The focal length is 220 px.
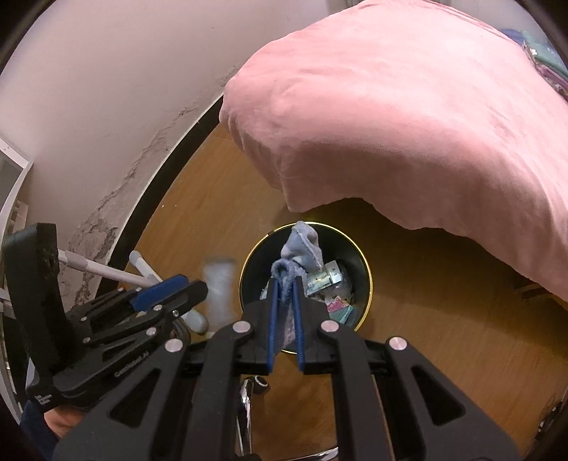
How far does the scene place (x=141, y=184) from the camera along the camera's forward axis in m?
0.818

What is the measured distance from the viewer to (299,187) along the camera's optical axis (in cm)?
39.5

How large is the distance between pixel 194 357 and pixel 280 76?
1.390ft

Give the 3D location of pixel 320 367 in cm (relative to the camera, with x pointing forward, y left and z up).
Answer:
(6.5, -1.2, -4.7)

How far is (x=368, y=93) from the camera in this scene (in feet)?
0.864

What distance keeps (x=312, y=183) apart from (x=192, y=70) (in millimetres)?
898

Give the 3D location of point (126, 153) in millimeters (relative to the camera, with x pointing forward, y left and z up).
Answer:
(686, 663, 333)

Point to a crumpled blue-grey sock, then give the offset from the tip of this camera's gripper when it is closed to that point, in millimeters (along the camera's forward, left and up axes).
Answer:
(302, 248), offset (11, -9, 26)

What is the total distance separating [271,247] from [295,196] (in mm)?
115

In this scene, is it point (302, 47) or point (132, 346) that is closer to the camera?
point (132, 346)

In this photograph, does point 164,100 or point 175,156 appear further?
point 175,156

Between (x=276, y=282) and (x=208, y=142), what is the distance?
1.029 m

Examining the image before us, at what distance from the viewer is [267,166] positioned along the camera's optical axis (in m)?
0.435

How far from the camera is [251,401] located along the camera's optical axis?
20.51 inches

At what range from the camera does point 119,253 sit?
0.799 meters

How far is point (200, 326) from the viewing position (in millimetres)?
623

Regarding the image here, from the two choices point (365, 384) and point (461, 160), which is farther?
point (461, 160)

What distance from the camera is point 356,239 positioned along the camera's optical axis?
0.619 m
